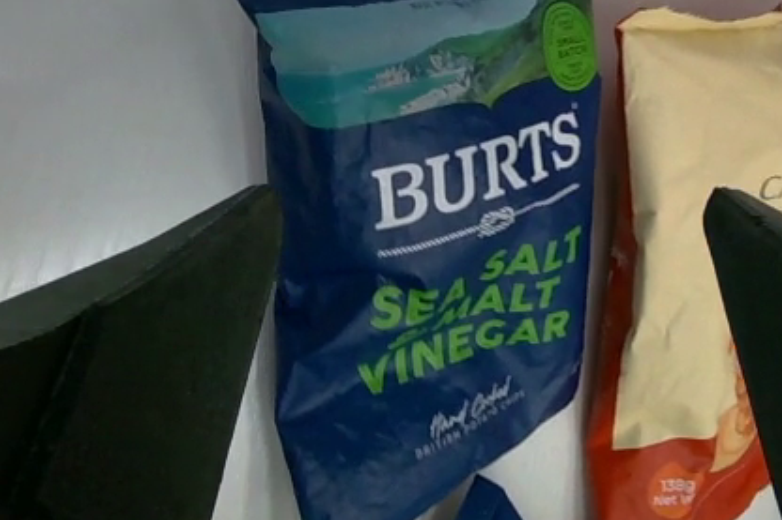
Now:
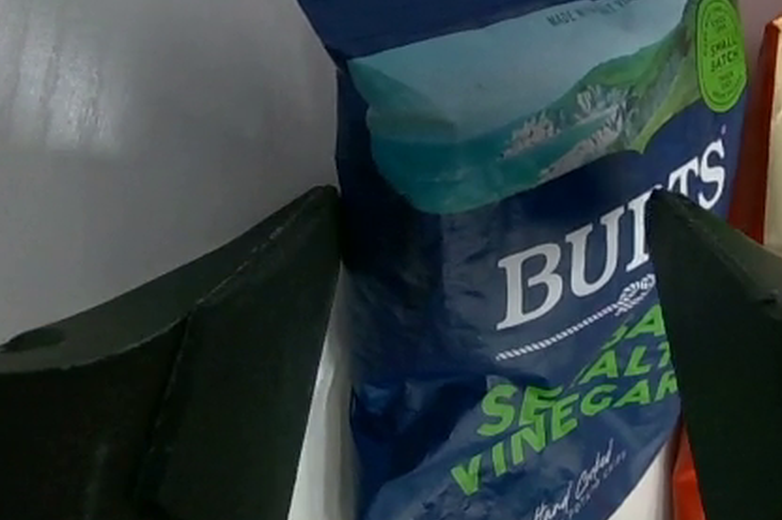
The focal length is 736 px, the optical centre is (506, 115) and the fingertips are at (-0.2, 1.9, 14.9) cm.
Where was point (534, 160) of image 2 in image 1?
[395, 97]
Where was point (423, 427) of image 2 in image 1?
[329, 316]
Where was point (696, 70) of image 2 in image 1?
[542, 55]
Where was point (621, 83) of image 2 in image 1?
[468, 53]
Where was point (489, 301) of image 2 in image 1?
[367, 204]
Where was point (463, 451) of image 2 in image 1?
[363, 344]
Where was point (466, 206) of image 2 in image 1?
[342, 124]
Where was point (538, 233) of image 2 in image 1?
[402, 154]
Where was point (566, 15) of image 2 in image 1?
[426, 4]
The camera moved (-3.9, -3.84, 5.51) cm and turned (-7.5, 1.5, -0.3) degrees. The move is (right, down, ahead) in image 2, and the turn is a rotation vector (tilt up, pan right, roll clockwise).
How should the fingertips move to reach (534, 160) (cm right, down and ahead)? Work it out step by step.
In image 1: (395, 97)
Lens distortion: small
Without the rotation = (395, 97) rotated by (7.5, -1.5, 0.3) degrees = (374, -1)
Parallax in y = -1 - 160 = -161 px
Pixels from centre = -1 - 115 = -116 px
Depth = (focal length * move down - pixels from centre * move ahead) / parallax = (736 * (-3.84) - (-116) * 5.51) / (-161) = (-2826.24 - (-639.16)) / (-161) = -2187.08 / (-161) = 13.6 cm
Right of the camera = (x - centre x) * depth / focal length = (534 - 506) * 13.6 / 736 = 0.5 cm
Down from the camera = (y - centre y) * depth / focal length = (160 - 115) * 13.6 / 736 = 0.8 cm
From the fingertips = (right, down, depth) - fingertips = (0.5, 0.8, 13.6) - (-0.2, 1.9, 14.9) = (0.7, -1.1, -1.3) cm
Between the fingers? maybe
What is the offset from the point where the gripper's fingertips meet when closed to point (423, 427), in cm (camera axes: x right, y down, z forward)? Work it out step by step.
In image 1: (329, 316)
Lens distortion: small
Without the rotation = (329, 316) rotated by (7.5, -1.5, 0.3) degrees = (313, 216)
Parallax in y = 216 - 427 = -211 px
Pixels from centre = 216 - 115 = 101 px
Depth = (focal length * move down - pixels from centre * move ahead) / parallax = (736 * (-3.84) - 101 * 5.51) / (-211) = (-2826.24 - 556.51) / (-211) = -3382.75 / (-211) = 16.0 cm
Right of the camera = (x - centre x) * depth / focal length = (423 - 506) * 16.0 / 736 = -1.8 cm
Down from the camera = (y - centre y) * depth / focal length = (427 - 115) * 16.0 / 736 = 6.8 cm
From the fingertips = (right, down, depth) - fingertips = (-1.8, 6.8, 16.0) - (-0.2, 1.9, 14.9) = (-1.6, 4.9, 1.1) cm
Between the fingers? no
